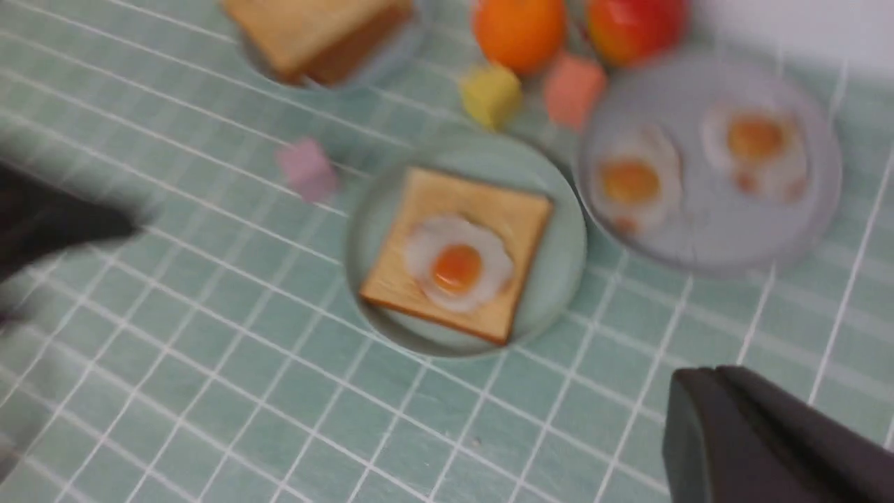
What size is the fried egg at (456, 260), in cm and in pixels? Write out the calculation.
True size: about 6.7 cm
Edges: (424, 293), (488, 229)
Size in pixels = sqrt((488 - 424)^2 + (293 - 229)^2) = 91 px
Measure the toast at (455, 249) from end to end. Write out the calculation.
True size: about 11.6 cm
Edges: (432, 321), (478, 182)
Size in pixels = sqrt((478 - 432)^2 + (321 - 182)^2) = 146 px
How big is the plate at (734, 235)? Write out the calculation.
True size: about 18.5 cm
Edges: (585, 131), (837, 201)
Size in pixels = sqrt((837 - 585)^2 + (201 - 131)^2) = 262 px
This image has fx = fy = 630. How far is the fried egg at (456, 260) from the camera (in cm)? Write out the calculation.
Distance = focal length * true size / size in pixels = 630 * 6.7 / 91 = 46.4 cm
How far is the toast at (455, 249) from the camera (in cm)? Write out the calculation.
Distance = focal length * true size / size in pixels = 630 * 11.6 / 146 = 50.1 cm
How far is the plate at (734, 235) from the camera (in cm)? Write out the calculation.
Distance = focal length * true size / size in pixels = 630 * 18.5 / 262 = 44.5 cm
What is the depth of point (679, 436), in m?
0.099
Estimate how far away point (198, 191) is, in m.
0.558
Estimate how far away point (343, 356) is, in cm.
47.5
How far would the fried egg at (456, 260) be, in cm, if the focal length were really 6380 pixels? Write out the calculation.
Distance = focal length * true size / size in pixels = 6380 * 6.7 / 91 = 469.7 cm
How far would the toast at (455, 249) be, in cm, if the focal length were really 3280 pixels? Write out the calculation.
Distance = focal length * true size / size in pixels = 3280 * 11.6 / 146 = 260.6 cm
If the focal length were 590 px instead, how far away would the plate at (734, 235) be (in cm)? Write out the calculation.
Distance = focal length * true size / size in pixels = 590 * 18.5 / 262 = 41.7 cm
